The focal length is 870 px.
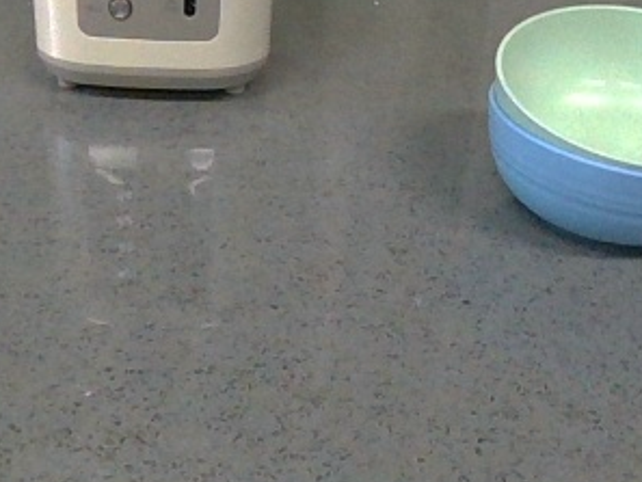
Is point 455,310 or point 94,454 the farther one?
point 455,310

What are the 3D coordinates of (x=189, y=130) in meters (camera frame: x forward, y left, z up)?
(0.514, 0.080, 0.066)

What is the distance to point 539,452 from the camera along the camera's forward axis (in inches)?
12.29

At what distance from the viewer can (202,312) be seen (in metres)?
0.36

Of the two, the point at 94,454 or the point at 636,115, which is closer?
the point at 94,454

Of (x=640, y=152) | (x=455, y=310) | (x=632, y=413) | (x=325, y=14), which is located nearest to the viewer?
(x=632, y=413)

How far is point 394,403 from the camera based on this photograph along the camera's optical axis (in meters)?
0.33

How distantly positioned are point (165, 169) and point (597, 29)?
240 millimetres

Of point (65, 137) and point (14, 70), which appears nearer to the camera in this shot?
point (65, 137)

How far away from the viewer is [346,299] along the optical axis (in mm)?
380

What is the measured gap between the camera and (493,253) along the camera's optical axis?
0.42 metres

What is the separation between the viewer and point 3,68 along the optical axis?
57.7 centimetres

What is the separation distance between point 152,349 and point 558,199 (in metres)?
0.20

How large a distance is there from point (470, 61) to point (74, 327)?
419 mm

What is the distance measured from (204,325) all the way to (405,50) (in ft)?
1.25

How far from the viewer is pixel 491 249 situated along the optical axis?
0.43m

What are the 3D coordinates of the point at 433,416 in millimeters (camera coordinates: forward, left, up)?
(322, -40, -64)

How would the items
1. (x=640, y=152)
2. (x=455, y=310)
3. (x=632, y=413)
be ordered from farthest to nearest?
(x=640, y=152) → (x=455, y=310) → (x=632, y=413)

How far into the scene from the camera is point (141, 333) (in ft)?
1.13

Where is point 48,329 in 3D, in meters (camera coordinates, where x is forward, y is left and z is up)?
(0.340, 0.111, -0.036)

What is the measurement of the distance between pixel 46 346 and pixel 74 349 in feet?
0.04

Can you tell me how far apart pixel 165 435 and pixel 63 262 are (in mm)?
120

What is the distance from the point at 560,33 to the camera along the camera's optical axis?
1.531ft
